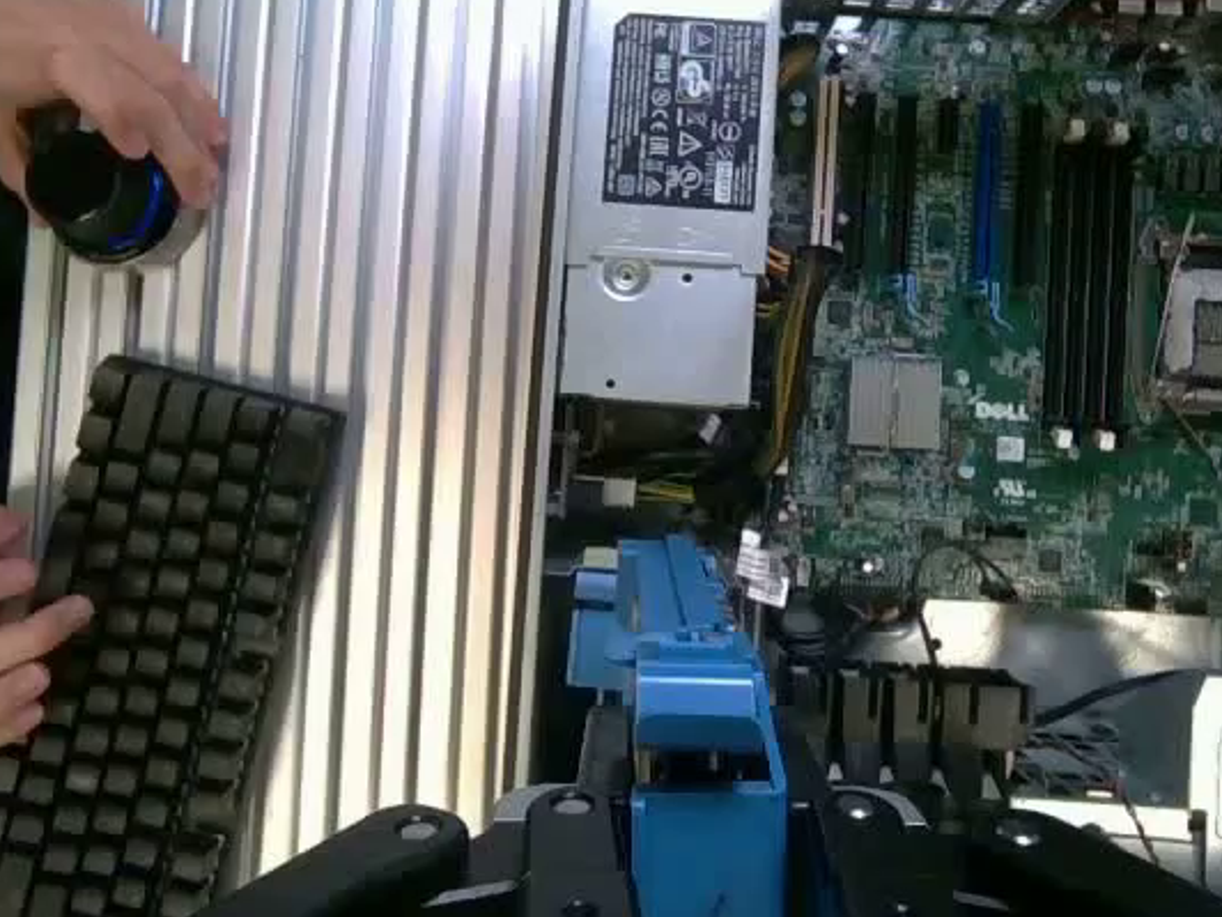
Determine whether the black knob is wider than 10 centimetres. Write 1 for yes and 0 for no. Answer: 0
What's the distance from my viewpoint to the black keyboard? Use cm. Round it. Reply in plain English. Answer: Looks like 42 centimetres.
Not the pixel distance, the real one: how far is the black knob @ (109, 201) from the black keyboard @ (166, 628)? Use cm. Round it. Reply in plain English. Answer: The distance is about 20 centimetres.
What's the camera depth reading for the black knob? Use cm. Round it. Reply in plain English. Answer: It's roughly 42 centimetres from the lens.
